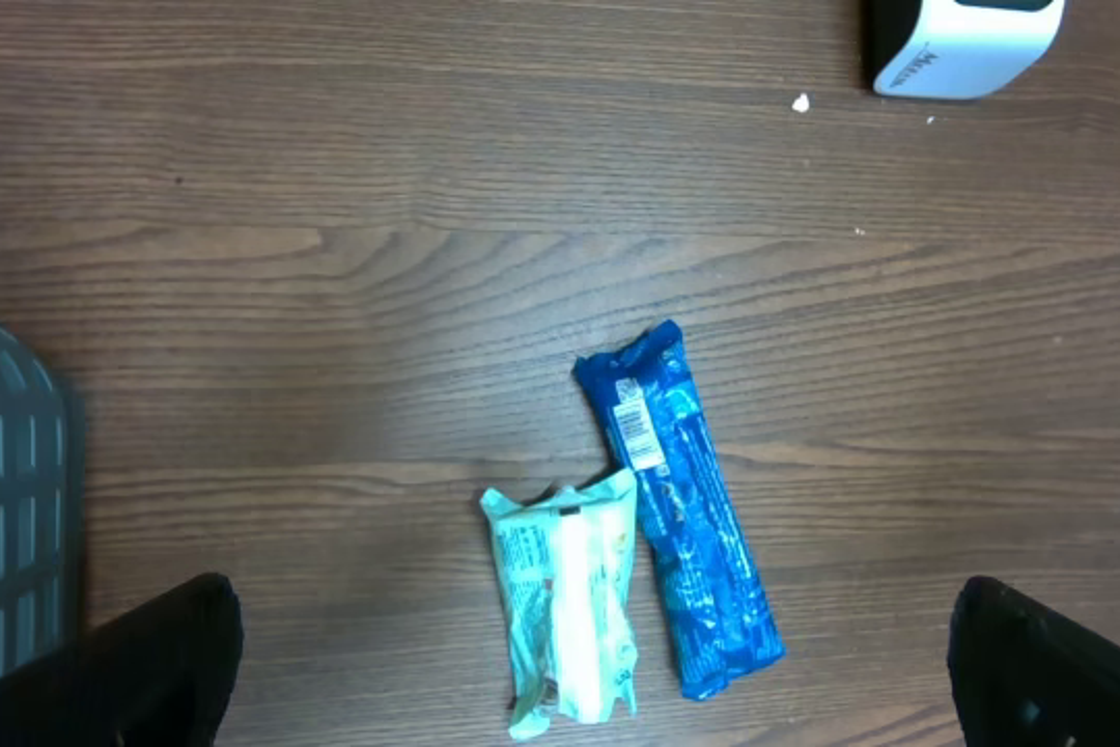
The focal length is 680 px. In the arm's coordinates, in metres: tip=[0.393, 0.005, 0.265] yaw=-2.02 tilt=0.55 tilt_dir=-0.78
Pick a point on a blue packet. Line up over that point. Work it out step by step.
Blue packet: at (635, 380)
Going straight down, the gripper lands at: (482, 469)
Gap right in the image ≈ 0.077 m
Gap up in the image ≈ 0.048 m
Image right, in the arm's axes = (cos(yaw), sin(yaw)) = (cos(-2.02), sin(-2.02)) = (-0.434, -0.901)
Image up, in the arm's axes = (-sin(yaw), cos(yaw)) = (0.901, -0.434)
Move = gap right × image right + gap up × image up = 0.077 × (-0.434, -0.901) + 0.048 × (0.901, -0.434) = (0.010, -0.090) m
Goal = tip + move = (0.393, 0.005) + (0.010, -0.090) = (0.403, -0.085) m
Length of the move = √(0.010² + (-0.090)²) = 0.091 m
Lined up already (within 0.02 m)? 0.091 ≥ 0.02, so no
